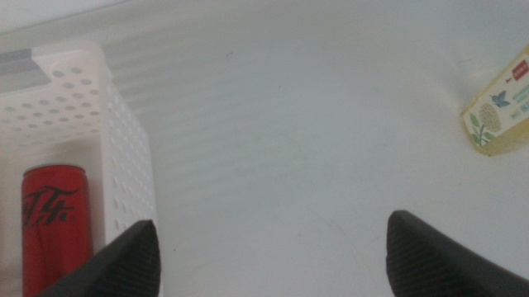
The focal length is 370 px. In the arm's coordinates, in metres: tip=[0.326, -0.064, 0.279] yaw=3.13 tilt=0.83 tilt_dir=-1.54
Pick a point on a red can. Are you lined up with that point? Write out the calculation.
Red can: pixel (54, 227)
Going straight down, the gripper lands: below the picture
Offset right in the picture ≈ -0.193 m
Offset up in the picture ≈ 0.058 m
Picture right, in the arm's axes = (cos(yaw), sin(yaw)) = (cos(3.13), sin(3.13)) = (-1.000, 0.012)
Picture up, in the arm's axes = (-sin(yaw), cos(yaw)) = (-0.012, -1.000)
Move = offset right * picture right + offset up * picture up = -0.193 * (-1.000, 0.012) + 0.058 * (-0.012, -1.000) = (0.192, -0.060) m
Target = tip + move = (0.326, -0.064) + (0.192, -0.060) = (0.518, -0.124) m
Length of the move = sqrt(0.192^2 + (-0.060)^2) = 0.201 m
Lined up (within 0.02 m)? 0.201 >= 0.02, so no
